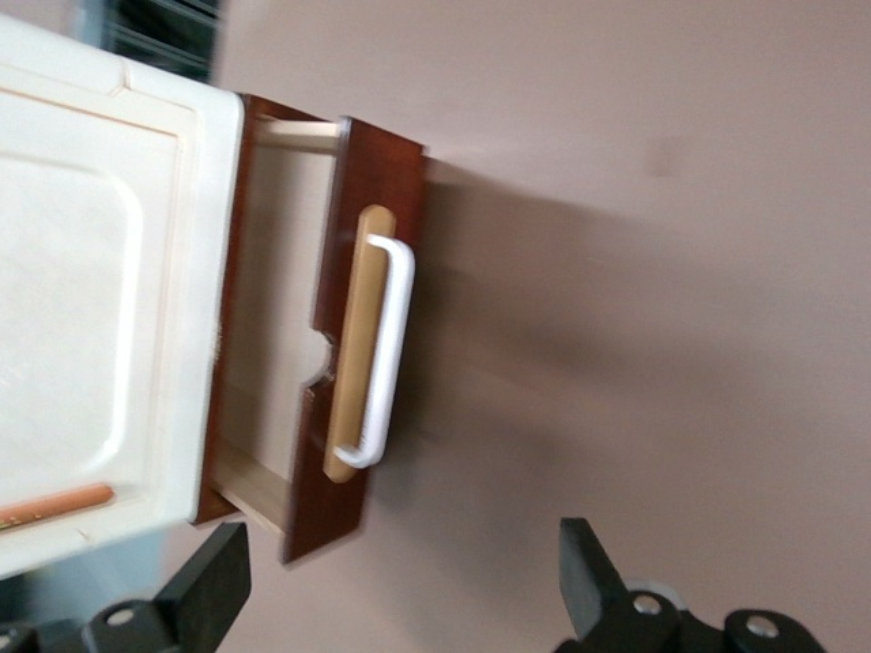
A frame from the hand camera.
| alignment offset from the tool axis to the handle seen at <380, 339> | 3.0 centimetres to the left, then 1.0 centimetres up. |
| fingertip advance needed to reach the handle seen at <380, 339> | 23.0 centimetres. |
